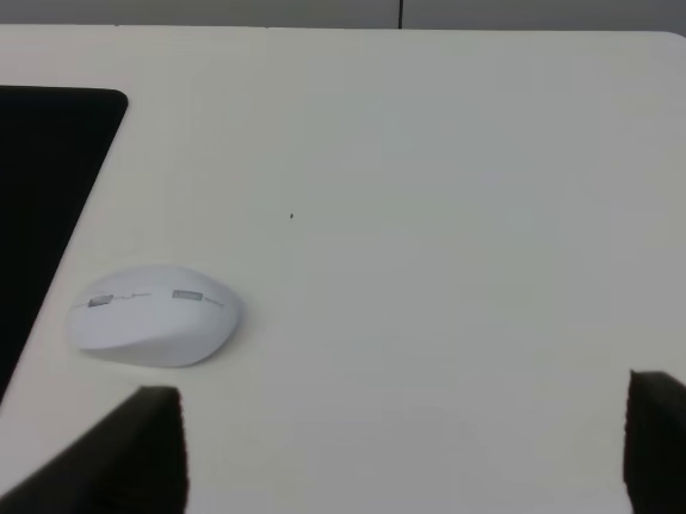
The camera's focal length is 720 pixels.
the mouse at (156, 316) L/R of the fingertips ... left
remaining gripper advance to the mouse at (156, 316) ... 24.0 cm
